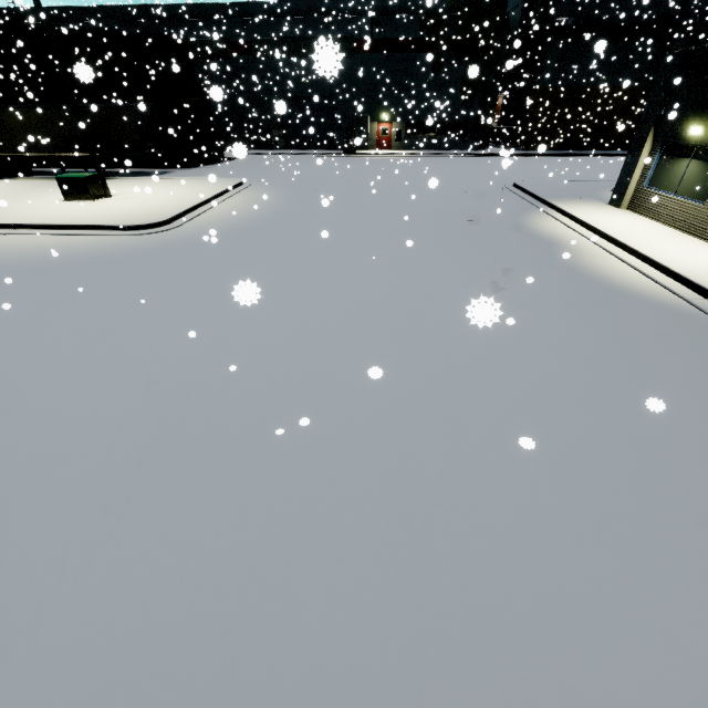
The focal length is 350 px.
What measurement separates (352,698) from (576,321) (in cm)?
730

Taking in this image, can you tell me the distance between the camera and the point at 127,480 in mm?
4184

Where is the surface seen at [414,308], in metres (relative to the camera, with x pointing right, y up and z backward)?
(1.33, 1.01, -7.80)

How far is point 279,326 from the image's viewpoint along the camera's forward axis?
7145mm

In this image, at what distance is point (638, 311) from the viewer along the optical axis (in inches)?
300

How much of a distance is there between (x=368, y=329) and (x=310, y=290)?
2.31 metres

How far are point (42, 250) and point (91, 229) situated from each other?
2042 millimetres

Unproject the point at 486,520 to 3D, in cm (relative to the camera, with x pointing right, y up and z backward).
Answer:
(140, -176, -374)

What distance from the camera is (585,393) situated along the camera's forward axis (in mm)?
5426

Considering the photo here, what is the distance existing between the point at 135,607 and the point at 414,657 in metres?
2.42

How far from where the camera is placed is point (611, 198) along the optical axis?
1485 cm

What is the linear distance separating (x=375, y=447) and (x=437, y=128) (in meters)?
38.3

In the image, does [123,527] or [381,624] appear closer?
[381,624]

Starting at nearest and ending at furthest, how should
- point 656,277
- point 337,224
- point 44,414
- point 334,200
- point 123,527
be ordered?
point 123,527, point 44,414, point 656,277, point 337,224, point 334,200

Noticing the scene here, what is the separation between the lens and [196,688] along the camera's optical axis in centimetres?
267

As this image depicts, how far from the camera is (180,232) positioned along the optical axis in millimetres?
12750

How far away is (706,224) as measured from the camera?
35.2 ft

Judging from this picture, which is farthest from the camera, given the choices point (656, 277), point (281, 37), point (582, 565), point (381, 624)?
point (281, 37)

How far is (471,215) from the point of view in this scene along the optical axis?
1468 cm

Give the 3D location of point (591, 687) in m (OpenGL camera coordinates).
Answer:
(1.78, -2.51, -2.66)

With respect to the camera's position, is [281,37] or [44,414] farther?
[281,37]

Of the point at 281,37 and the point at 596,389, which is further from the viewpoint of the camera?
the point at 281,37

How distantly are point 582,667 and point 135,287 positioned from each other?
10296mm
